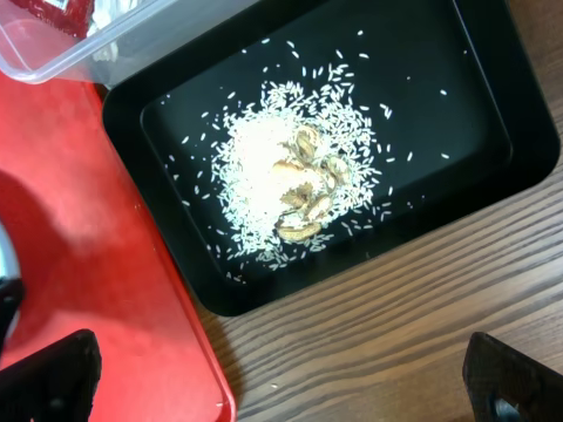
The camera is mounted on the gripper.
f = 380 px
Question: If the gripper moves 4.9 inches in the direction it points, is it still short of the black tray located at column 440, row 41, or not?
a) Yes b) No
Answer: a

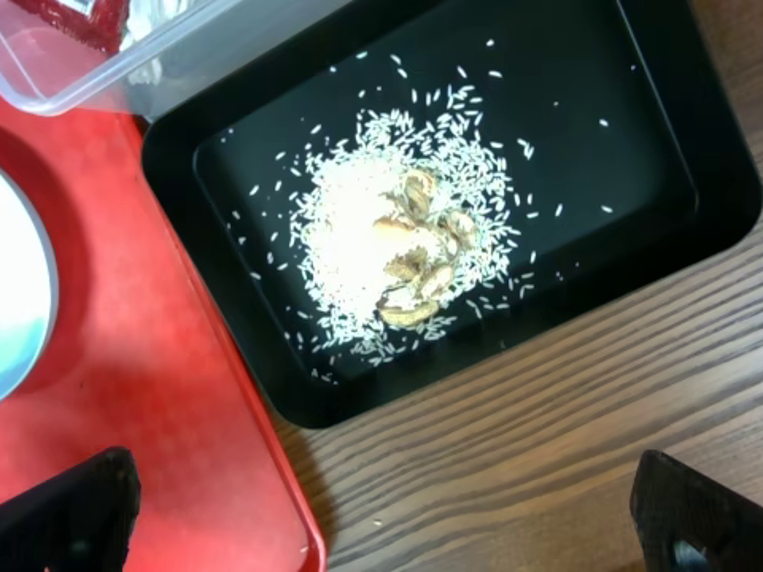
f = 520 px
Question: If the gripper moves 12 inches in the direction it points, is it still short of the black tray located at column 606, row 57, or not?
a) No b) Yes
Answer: a

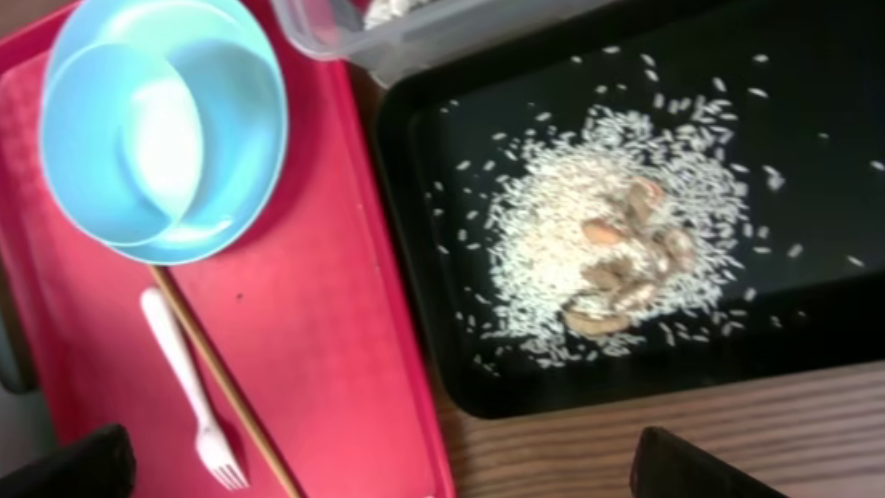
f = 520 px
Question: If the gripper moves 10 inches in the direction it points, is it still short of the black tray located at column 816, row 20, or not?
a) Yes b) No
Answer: b

